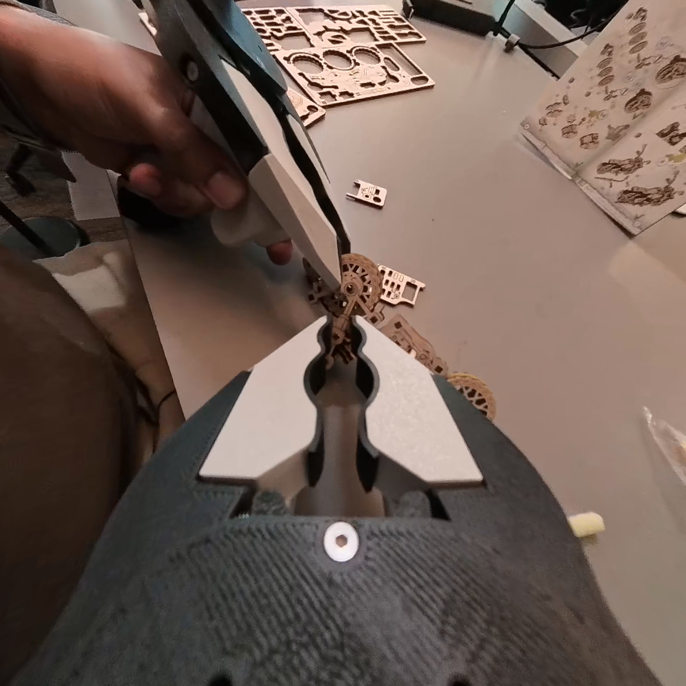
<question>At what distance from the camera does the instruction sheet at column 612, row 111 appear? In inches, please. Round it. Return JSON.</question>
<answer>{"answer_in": 11}</answer>
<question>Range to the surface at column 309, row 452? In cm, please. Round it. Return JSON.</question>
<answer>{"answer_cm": 7}</answer>
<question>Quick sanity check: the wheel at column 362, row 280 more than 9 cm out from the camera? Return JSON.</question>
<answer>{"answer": true}</answer>
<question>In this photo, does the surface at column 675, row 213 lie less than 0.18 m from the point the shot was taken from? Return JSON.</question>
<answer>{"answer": false}</answer>
